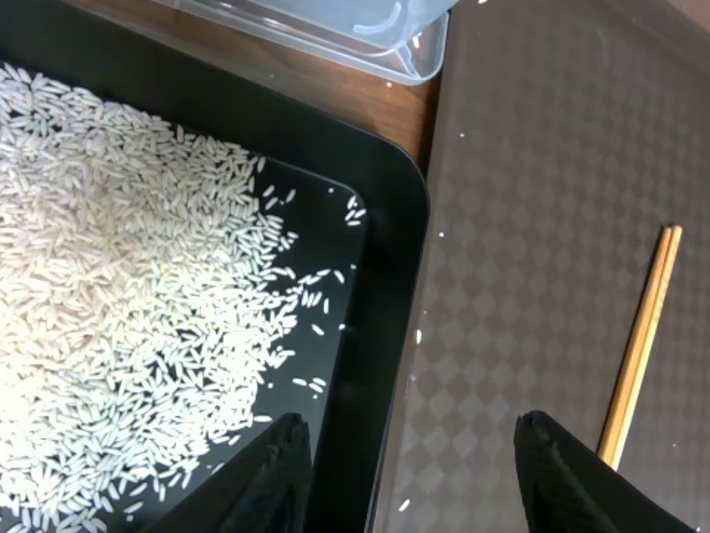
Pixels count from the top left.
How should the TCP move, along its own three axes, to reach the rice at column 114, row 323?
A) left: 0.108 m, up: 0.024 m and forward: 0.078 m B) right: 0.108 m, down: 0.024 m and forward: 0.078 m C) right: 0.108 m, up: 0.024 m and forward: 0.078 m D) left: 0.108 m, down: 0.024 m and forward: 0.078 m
D)

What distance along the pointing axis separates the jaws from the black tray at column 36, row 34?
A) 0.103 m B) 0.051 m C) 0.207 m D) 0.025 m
A)

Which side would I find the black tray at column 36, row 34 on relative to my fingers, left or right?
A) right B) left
B)

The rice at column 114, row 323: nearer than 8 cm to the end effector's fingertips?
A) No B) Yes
A)

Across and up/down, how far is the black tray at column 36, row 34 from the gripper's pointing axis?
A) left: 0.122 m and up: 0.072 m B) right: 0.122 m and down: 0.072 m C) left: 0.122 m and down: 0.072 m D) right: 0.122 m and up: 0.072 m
A)

